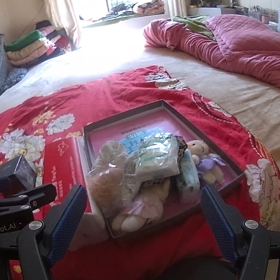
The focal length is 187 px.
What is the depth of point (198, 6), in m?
2.542
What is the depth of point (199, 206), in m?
0.251
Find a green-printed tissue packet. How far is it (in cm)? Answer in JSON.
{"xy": [158, 157], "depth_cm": 24.6}
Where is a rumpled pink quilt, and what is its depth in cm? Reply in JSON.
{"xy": [254, 51], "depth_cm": 62.2}
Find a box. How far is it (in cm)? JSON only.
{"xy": [129, 126], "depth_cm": 46.5}
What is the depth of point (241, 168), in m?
0.274
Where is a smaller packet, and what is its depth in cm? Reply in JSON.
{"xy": [188, 178], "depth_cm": 25.3}
